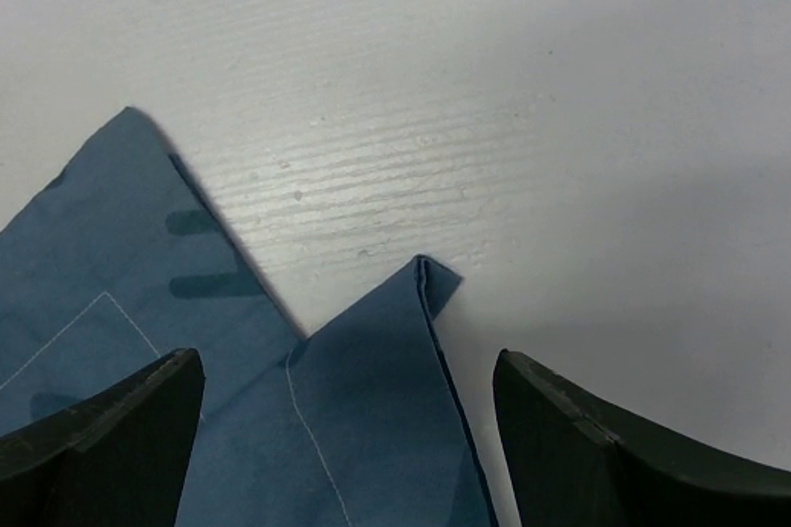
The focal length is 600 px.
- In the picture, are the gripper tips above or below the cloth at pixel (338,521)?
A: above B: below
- A: above
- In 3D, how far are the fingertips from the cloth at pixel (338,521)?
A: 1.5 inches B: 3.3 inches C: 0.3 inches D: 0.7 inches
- B: 3.3 inches
